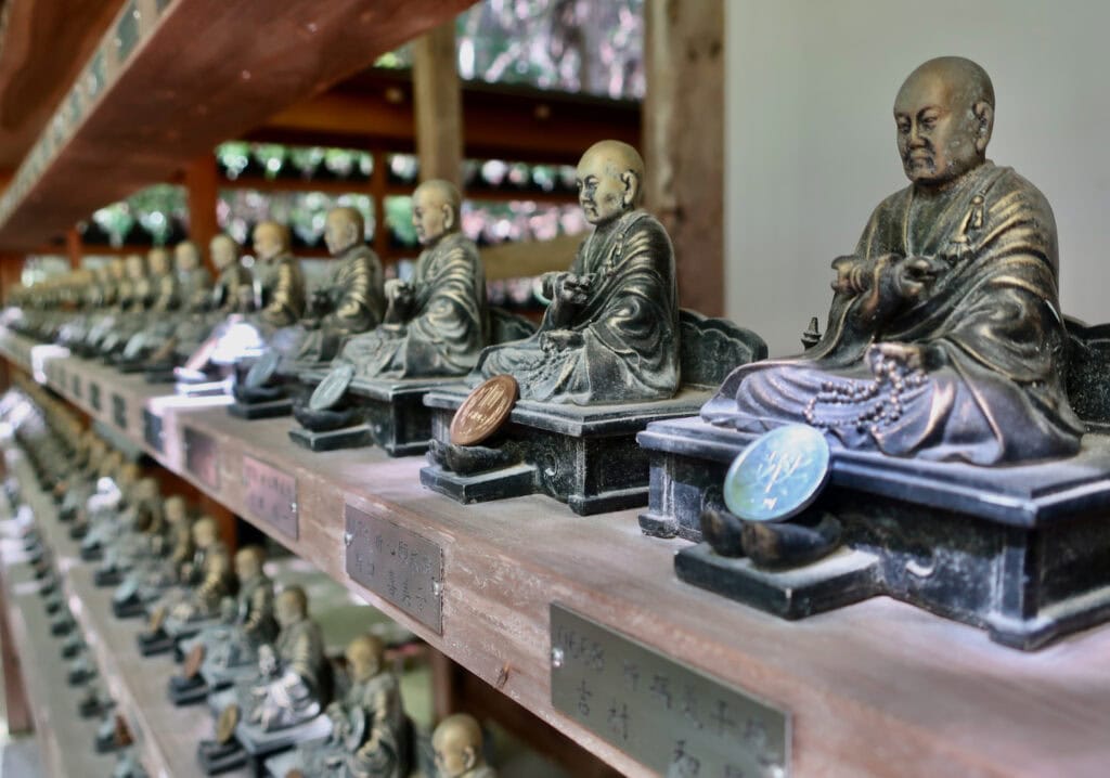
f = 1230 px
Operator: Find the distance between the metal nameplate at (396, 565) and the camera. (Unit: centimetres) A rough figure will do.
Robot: 30
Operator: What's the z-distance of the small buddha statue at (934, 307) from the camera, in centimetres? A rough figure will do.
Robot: 25
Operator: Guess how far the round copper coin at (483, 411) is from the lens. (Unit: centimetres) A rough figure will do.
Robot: 31
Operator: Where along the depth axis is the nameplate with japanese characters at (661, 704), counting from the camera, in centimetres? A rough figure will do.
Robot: 22
